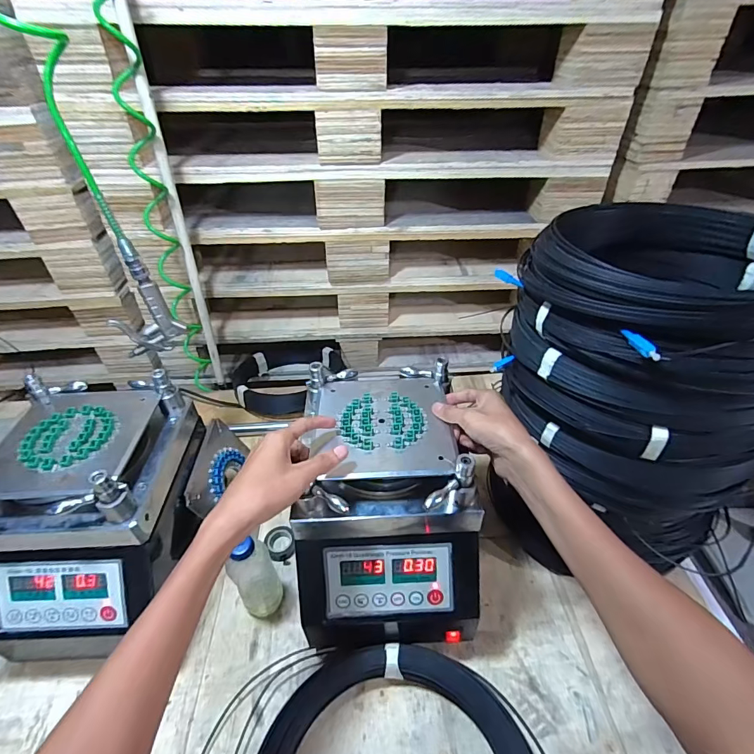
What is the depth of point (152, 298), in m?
0.59
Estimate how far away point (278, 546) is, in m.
0.67
